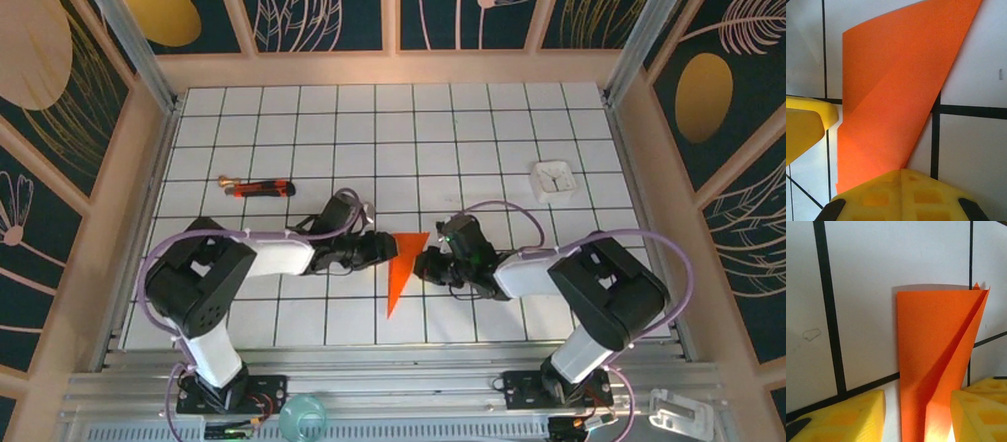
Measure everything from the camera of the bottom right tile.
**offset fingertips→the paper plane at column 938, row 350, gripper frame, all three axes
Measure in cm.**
right: 1.4 / up: 1.1 / forward: 2.9

